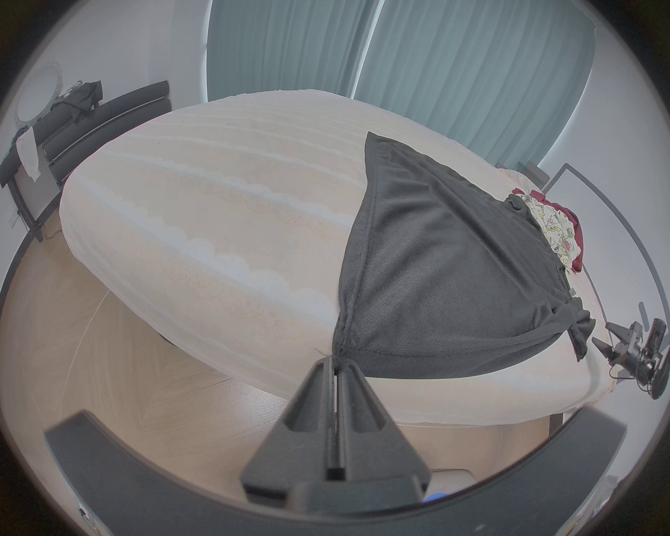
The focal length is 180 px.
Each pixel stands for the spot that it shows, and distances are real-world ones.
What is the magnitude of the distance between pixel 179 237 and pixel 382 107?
5.656 ft

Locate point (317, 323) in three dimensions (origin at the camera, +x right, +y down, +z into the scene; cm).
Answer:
(-1.0, 3.3, 10.5)

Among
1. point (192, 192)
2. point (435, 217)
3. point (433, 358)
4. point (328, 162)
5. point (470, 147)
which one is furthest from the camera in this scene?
point (470, 147)

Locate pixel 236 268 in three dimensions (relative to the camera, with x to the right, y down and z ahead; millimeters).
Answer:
(-64, 0, 110)

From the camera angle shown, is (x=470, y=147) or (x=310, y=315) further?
(x=470, y=147)

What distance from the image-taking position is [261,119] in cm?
30.0

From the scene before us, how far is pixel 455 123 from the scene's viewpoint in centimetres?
104.8

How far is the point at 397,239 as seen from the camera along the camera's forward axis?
145 mm

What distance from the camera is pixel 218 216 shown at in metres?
0.13

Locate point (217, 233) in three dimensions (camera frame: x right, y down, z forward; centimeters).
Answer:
(-8.6, -2.5, 11.8)

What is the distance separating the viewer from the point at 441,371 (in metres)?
0.10

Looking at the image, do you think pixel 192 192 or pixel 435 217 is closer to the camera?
pixel 192 192

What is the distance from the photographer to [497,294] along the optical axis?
0.457 feet

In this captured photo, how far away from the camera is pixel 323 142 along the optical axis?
26.3 centimetres

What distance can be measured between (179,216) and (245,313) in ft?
0.34

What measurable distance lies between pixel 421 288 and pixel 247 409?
48.9 cm

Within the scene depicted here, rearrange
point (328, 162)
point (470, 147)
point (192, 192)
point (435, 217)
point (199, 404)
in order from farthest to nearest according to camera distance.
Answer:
point (470, 147), point (199, 404), point (328, 162), point (435, 217), point (192, 192)

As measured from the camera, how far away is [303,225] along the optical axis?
14.0cm

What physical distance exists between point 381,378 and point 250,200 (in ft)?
0.55

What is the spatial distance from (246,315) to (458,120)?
185.8 centimetres

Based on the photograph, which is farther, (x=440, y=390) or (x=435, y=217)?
(x=435, y=217)

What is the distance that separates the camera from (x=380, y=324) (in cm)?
10.3

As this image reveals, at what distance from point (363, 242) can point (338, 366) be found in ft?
0.30
